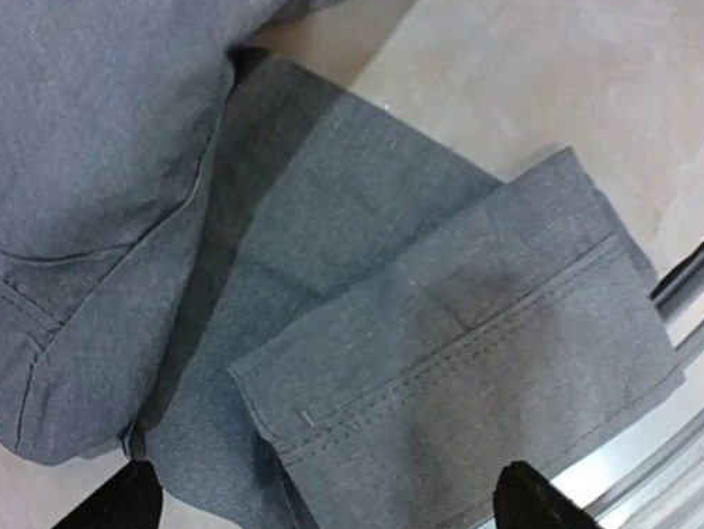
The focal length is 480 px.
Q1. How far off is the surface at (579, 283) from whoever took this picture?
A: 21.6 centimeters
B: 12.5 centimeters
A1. B

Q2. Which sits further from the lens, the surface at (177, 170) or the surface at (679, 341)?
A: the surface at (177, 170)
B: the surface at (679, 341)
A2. B

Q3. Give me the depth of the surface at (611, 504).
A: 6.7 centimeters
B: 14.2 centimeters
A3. B

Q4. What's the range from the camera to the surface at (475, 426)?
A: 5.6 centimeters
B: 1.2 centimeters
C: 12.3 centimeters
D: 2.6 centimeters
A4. C

